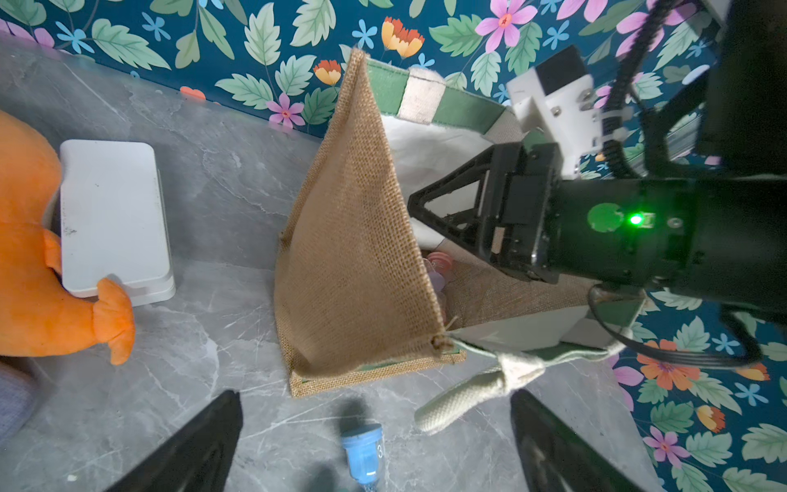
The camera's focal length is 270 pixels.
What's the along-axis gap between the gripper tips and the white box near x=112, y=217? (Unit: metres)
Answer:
Something like 0.159 m.
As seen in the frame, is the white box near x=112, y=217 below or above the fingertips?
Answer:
In the frame, the white box near x=112, y=217 is above the fingertips.
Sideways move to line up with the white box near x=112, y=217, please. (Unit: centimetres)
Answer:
About 22.9 cm to the left.
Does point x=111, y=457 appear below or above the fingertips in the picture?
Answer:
Point x=111, y=457 appears below the fingertips in the picture.
